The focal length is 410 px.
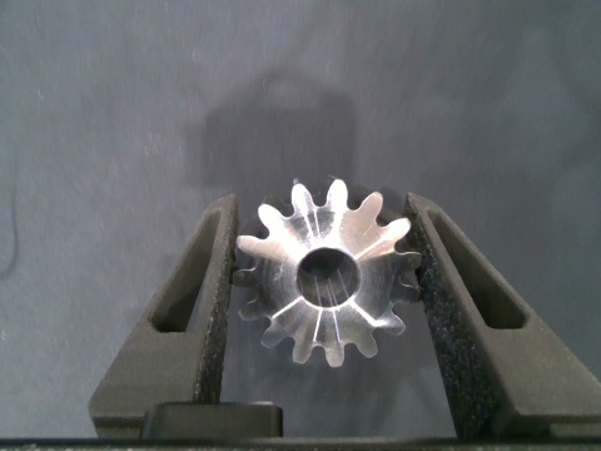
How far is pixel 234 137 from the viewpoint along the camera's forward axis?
146 millimetres

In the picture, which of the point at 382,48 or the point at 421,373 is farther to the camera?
the point at 421,373

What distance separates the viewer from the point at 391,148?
150 millimetres

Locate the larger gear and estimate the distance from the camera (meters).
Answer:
[323,286], 0.110 meters

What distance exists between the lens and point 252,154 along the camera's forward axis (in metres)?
0.148

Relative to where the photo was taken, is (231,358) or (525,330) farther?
(231,358)

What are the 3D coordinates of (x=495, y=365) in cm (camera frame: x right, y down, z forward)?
(3.3, 2.4, 7.0)

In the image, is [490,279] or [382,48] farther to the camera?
[382,48]

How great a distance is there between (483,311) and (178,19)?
129 millimetres

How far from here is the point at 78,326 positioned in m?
0.159

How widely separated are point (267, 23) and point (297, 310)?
98mm

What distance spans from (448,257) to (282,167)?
7.5 centimetres

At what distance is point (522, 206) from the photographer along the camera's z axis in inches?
6.24

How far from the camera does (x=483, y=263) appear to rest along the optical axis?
9.2cm

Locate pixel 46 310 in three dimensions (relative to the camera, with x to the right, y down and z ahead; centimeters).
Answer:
(-10.1, 3.4, 15.6)

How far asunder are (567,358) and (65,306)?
16.3cm

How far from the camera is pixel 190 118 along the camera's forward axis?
0.143 m

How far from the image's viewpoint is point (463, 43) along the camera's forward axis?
144mm
